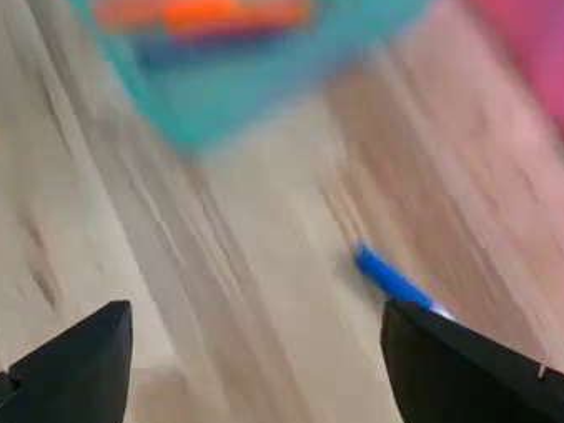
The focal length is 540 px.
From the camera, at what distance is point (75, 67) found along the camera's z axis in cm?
31.3

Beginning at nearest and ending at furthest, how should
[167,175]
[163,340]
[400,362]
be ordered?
[400,362] → [163,340] → [167,175]

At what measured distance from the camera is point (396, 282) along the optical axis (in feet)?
0.909

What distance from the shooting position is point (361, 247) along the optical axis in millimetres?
284

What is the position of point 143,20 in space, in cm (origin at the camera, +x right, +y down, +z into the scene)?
(-8.3, -11.4, 31.9)

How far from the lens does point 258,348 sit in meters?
0.271

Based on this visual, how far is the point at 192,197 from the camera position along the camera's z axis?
292 mm

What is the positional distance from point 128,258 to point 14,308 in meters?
0.069

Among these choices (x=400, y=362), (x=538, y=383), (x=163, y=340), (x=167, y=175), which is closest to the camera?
(x=538, y=383)

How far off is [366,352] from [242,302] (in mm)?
66

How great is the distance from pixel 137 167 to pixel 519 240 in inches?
7.98

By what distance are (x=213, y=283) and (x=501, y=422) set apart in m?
0.217

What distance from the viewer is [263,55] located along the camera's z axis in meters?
0.313

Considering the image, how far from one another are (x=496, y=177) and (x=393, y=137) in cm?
5.5

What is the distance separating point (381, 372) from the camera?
0.881ft

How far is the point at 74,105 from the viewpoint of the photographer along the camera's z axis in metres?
0.307

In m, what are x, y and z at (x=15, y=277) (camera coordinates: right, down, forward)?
(-0.146, 0.036, 0.280)

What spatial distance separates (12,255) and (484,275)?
249 millimetres

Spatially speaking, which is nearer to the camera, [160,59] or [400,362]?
[400,362]

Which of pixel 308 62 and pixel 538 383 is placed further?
pixel 308 62

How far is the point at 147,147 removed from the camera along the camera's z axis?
0.982 ft

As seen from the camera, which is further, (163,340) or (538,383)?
(163,340)

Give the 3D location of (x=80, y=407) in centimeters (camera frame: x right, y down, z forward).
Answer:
(-2.8, 2.7, 7.2)
